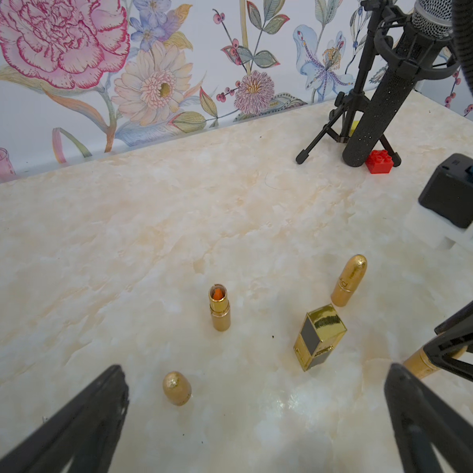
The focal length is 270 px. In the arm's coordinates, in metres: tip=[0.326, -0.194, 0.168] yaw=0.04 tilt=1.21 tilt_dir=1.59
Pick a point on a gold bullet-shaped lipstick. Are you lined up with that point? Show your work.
Gold bullet-shaped lipstick: pixel (217, 294)
Going straight down, the gripper lands at: (249, 440)
Error right in the picture ~ -0.030 m
Error up in the picture ~ 0.091 m
Picture right, in the arm's axes = (cos(yaw), sin(yaw)) = (cos(0.04), sin(0.04)) = (0.999, 0.040)
Picture up, in the arm's axes = (-sin(yaw), cos(yaw)) = (-0.040, 0.999)
Move = error right * picture right + error up * picture up = -0.030 * (0.999, 0.040) + 0.091 * (-0.040, 0.999) = (-0.034, 0.090) m
Goal = tip + move = (0.326, -0.194) + (-0.034, 0.090) = (0.292, -0.104) m
Length of the move = sqrt((-0.034)**2 + 0.090**2) = 0.096 m
Lined up (within 0.02 m)? 0.096 >= 0.02, so no
